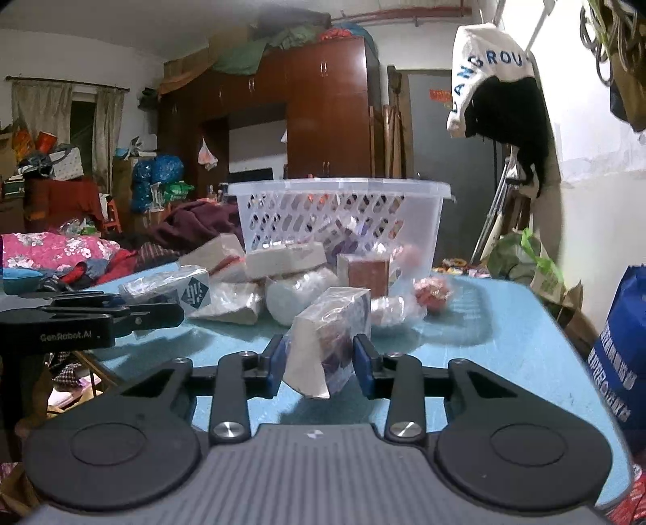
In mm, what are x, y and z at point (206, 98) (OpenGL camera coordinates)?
(-1305, 1959, -2852)

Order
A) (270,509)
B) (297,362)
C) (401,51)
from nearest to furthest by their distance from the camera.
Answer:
(270,509) < (297,362) < (401,51)

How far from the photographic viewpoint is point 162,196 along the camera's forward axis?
115.46 inches

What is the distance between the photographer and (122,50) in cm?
256.8

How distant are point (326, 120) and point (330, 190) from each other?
8.106 feet

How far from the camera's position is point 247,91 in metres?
2.655

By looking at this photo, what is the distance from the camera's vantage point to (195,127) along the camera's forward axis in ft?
9.833

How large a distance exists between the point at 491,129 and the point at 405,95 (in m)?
1.859

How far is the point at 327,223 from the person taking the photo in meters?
0.337

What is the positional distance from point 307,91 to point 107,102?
2.685 metres

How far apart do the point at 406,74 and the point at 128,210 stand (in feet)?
11.476

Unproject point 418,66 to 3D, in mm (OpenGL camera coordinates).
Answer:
(1005, 2101, -2475)

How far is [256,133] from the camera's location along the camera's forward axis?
3.227 meters

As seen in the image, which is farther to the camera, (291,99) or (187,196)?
(187,196)

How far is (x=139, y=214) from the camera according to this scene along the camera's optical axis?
2990 mm

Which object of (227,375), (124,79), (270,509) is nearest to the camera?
(270,509)

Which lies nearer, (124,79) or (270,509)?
(270,509)

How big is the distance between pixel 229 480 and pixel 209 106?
3604 millimetres

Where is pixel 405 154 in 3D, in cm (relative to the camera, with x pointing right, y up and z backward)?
(81.5, 111.3, -267.1)

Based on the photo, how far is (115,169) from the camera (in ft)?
9.884

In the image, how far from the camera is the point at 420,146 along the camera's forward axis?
98.45 inches

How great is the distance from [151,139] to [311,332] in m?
4.260

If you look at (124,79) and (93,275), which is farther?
(124,79)
